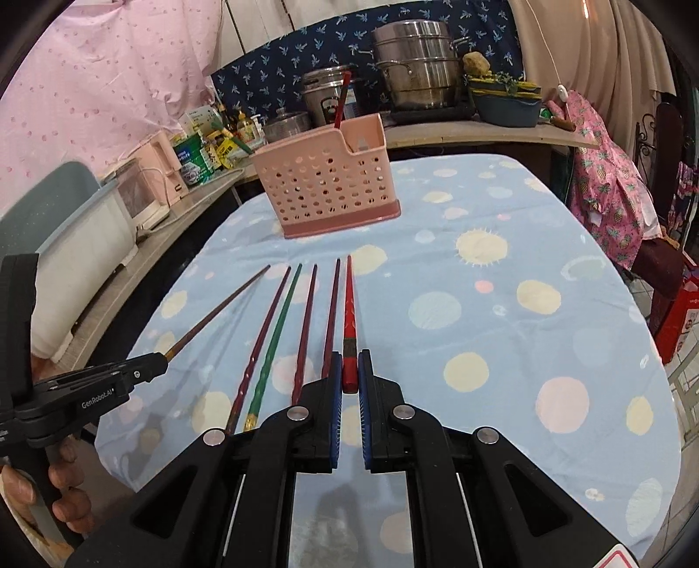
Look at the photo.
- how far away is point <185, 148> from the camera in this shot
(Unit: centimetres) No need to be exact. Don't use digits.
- seventy-two centimetres
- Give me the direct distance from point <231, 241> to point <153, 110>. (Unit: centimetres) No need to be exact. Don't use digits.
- eighty-six centimetres
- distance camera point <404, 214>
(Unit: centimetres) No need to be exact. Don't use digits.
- thirty-seven centimetres
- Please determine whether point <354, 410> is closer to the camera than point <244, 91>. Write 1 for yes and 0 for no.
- 1
